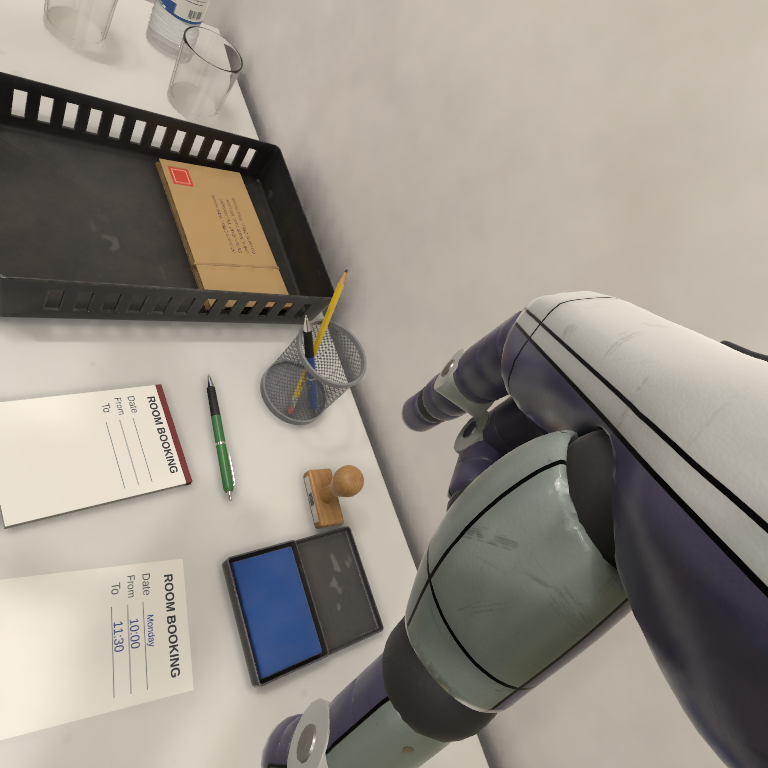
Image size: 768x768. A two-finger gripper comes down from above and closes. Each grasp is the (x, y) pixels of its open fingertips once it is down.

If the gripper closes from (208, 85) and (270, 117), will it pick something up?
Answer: No

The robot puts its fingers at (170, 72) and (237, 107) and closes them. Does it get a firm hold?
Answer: No

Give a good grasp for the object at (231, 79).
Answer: [[173, 48], [238, 87]]

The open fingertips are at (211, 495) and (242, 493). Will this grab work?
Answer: No

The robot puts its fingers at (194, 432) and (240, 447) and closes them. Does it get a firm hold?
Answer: Yes

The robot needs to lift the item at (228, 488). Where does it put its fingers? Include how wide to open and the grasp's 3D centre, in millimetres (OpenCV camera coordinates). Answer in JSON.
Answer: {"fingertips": [[202, 437], [231, 436]], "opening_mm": 31, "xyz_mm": [-170, 54, 563]}

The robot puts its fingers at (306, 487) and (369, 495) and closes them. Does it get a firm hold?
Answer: Yes

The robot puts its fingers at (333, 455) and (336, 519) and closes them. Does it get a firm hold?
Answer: Yes

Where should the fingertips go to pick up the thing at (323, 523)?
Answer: [[334, 454], [353, 520]]

